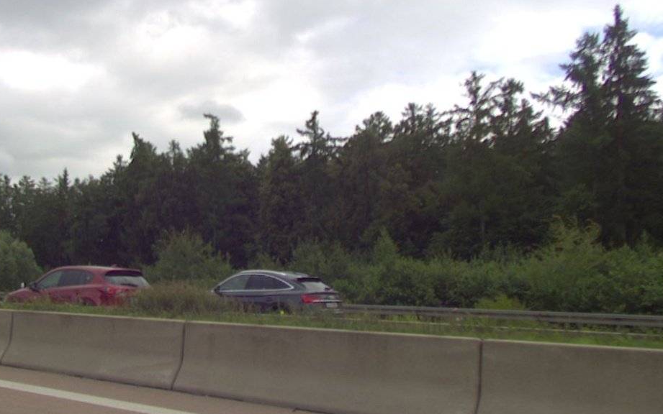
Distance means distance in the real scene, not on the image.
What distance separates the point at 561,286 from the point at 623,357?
135 ft

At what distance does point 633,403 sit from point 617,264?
44.7m

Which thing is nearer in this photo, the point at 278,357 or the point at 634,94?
the point at 278,357

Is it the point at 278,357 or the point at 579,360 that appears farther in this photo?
the point at 278,357

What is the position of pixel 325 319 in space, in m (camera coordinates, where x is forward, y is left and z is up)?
(8.01, 0.09, -1.21)

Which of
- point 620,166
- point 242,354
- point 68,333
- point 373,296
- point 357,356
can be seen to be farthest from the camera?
point 620,166

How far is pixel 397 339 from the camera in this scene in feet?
22.9

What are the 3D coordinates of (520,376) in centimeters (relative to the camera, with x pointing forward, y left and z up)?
(634, -153, -138)

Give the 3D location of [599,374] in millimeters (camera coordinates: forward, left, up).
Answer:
(6115, -2049, -1293)

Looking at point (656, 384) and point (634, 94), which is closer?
point (656, 384)

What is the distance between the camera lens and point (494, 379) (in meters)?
6.48

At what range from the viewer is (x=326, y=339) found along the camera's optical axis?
288 inches

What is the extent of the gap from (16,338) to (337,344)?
5429 mm

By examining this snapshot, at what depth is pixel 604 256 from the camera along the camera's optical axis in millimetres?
47128

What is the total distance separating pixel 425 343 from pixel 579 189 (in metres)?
78.4

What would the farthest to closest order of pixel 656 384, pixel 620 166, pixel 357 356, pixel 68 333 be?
pixel 620 166 > pixel 68 333 > pixel 357 356 > pixel 656 384

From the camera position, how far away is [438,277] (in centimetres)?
5361

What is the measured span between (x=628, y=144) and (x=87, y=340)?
83274 millimetres

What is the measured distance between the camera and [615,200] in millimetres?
83582

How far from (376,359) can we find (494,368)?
1.10 m

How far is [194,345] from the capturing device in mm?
8176

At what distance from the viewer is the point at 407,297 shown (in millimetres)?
15504

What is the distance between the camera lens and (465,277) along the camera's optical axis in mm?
51266
